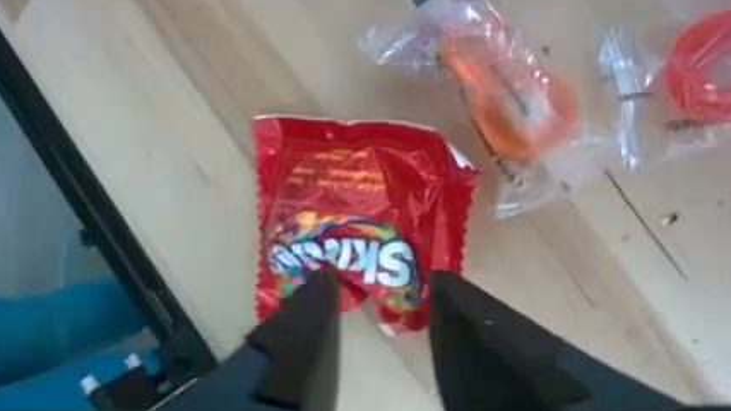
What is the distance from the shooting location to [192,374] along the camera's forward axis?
0.21 meters

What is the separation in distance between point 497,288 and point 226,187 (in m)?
0.10

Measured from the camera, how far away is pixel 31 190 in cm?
138.5

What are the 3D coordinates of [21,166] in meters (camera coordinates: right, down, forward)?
(-0.886, -0.099, 1.394)

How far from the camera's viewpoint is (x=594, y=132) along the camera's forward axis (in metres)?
0.15

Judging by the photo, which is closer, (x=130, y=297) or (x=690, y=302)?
(x=690, y=302)

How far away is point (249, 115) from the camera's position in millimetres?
189

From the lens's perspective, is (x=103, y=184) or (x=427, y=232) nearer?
(x=427, y=232)

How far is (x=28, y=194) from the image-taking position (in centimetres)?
140.2

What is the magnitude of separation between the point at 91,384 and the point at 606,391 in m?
0.18

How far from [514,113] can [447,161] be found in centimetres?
2.4

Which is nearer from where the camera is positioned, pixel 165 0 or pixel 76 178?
pixel 165 0

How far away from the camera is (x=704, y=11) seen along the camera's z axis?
13.6cm

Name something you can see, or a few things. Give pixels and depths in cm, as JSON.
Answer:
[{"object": "red candy packet", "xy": [356, 235], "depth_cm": 16.0}]

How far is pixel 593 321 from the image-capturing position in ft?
0.52

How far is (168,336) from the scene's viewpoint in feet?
0.71

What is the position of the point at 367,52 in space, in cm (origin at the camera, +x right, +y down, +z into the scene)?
(0.0, -4.6, 16.9)

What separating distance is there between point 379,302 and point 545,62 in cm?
8.0
